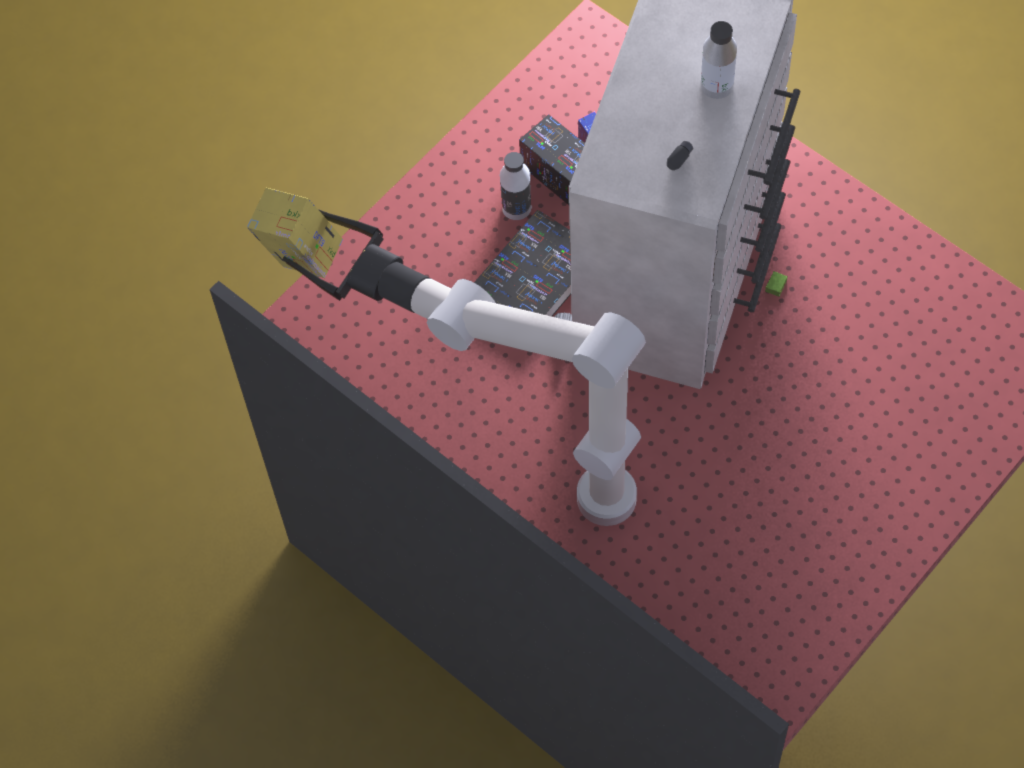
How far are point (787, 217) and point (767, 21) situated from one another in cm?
47.5

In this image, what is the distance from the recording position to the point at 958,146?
14.767ft

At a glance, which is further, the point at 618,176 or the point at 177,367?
the point at 177,367

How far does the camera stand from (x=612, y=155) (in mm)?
3019

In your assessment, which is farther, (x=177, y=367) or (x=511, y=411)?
(x=177, y=367)

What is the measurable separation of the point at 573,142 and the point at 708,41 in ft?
1.827

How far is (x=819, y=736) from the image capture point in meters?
3.943

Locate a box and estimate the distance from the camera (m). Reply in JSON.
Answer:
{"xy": [551, 155], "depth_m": 3.489}

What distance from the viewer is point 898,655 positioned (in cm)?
400.7

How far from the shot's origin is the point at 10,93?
4.643 metres

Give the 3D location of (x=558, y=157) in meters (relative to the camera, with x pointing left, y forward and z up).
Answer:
(-0.073, 3.486, 0.357)

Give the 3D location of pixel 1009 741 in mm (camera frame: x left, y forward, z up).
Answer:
(-884, 3927, -635)

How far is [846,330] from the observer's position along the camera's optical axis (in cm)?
341.4

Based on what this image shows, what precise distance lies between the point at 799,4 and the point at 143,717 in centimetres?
201.6

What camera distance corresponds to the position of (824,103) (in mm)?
4560

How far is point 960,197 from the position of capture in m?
4.445

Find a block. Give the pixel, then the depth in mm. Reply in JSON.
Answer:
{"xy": [776, 283], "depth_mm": 3440}

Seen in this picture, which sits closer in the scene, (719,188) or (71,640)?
(719,188)

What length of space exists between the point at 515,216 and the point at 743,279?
37.6 centimetres
